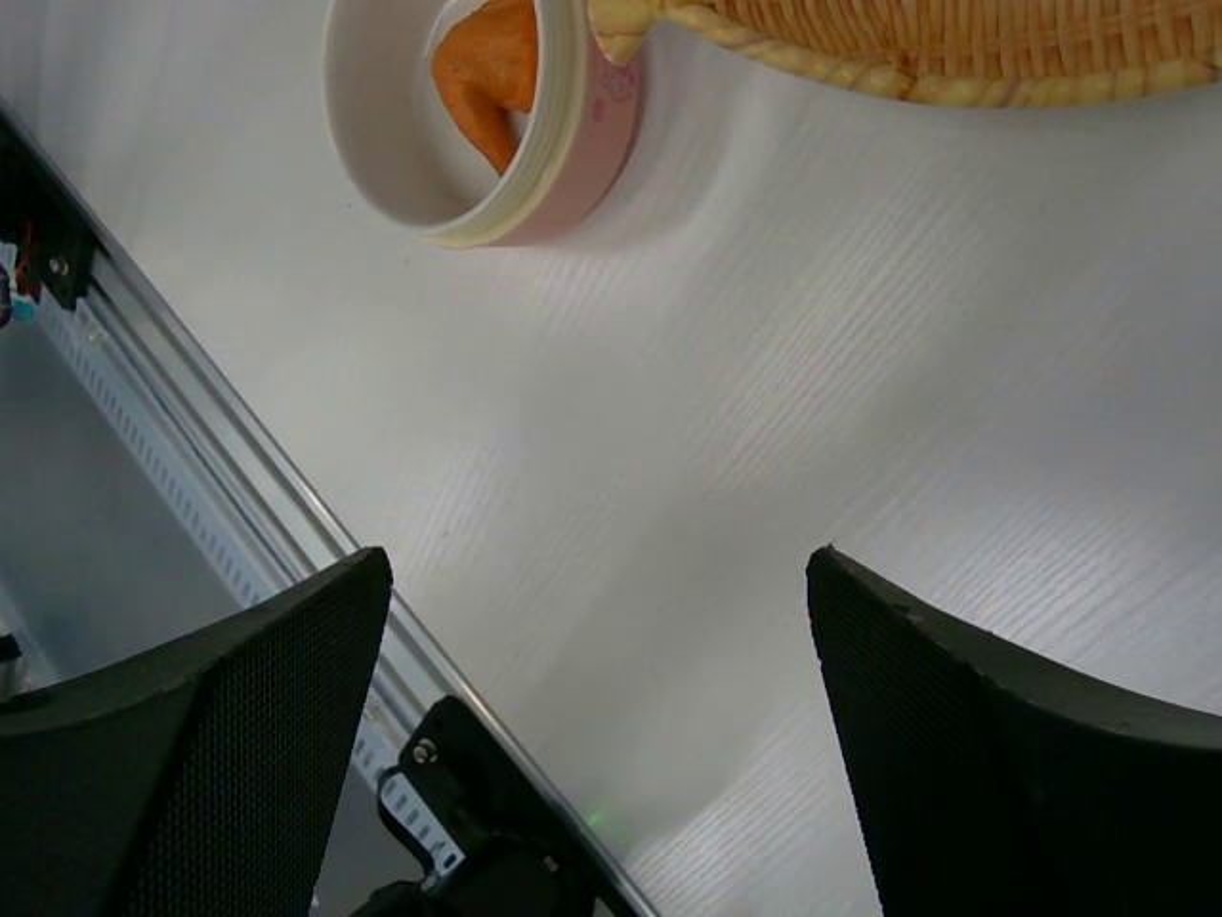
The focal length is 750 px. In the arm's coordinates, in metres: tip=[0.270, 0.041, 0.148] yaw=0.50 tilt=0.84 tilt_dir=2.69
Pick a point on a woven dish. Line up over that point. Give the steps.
Woven dish: pixel (969, 52)
Going straight down, the gripper lands at: (809, 450)
Error right in the image ≈ 0.043 m
Error up in the image ≈ 0.117 m
Image right, in the arm's axes = (cos(yaw), sin(yaw)) = (cos(0.50), sin(0.50)) = (0.878, 0.479)
Image up, in the arm's axes = (-sin(yaw), cos(yaw)) = (-0.479, 0.878)
Move = error right * image right + error up * image up = 0.043 * (0.878, 0.479) + 0.117 * (-0.479, 0.878) = (-0.018, 0.123) m
Goal = tip + move = (0.270, 0.041) + (-0.018, 0.123) = (0.252, 0.164) m
Distance to move = sqrt((-0.018)^2 + 0.123^2) = 0.124 m
Lined up to begin with (within 0.02 m)? 0.124 >= 0.02, so no
